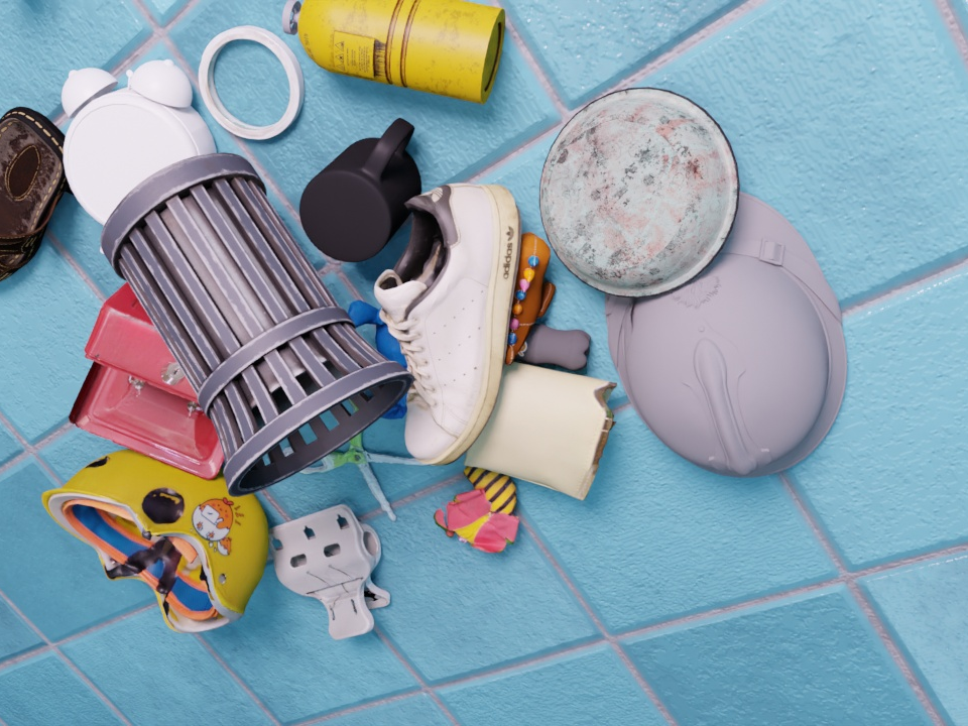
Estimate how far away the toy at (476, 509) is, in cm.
92.6
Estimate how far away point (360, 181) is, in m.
0.716
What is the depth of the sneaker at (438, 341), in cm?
75.0
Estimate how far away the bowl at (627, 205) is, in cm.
69.2
